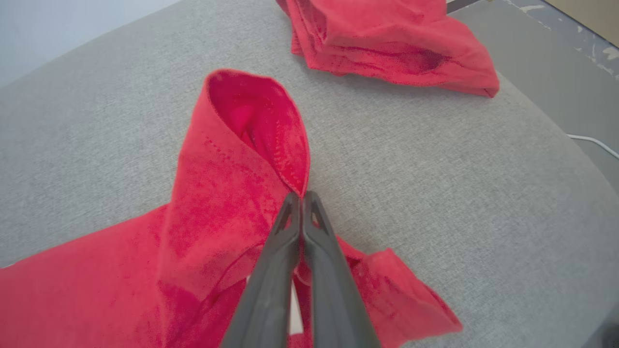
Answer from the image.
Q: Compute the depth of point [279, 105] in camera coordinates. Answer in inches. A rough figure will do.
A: 5
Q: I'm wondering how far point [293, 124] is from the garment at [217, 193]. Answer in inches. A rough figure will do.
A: 2
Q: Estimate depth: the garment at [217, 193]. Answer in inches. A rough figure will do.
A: 5
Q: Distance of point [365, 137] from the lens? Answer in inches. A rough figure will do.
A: 7
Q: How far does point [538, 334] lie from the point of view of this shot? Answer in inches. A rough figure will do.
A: 5
